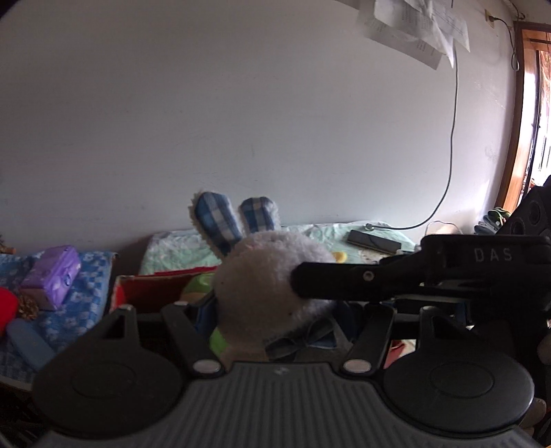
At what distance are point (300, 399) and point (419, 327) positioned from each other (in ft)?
0.175

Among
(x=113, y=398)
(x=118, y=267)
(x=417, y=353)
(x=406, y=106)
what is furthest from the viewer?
(x=406, y=106)

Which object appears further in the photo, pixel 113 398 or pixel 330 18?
pixel 330 18

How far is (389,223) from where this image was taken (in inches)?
35.44

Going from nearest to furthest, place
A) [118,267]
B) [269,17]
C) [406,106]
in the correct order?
1. [269,17]
2. [118,267]
3. [406,106]

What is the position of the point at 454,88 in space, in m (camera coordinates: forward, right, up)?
(0.735, 0.675, 0.560)

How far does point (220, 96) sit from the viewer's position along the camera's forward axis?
55.3cm

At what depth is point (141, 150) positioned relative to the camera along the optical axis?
54.4 cm

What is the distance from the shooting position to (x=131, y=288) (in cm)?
27.7

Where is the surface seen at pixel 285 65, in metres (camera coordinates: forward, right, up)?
(0.562, 0.004, 0.419)

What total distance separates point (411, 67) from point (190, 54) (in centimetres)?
68.4

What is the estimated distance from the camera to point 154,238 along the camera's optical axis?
610mm

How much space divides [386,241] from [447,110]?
59.7 centimetres

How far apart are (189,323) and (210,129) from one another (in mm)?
589

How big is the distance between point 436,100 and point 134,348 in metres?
1.042

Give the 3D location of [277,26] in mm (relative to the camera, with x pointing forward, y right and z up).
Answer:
(504, -17, 520)

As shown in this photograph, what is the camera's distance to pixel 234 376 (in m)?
0.056

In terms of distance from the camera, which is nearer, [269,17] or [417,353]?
[417,353]

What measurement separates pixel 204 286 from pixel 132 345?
217 millimetres

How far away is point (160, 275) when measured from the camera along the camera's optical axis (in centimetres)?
29.1

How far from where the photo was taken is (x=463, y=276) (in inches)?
2.95

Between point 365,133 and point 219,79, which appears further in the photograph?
point 365,133

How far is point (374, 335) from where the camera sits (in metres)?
0.076
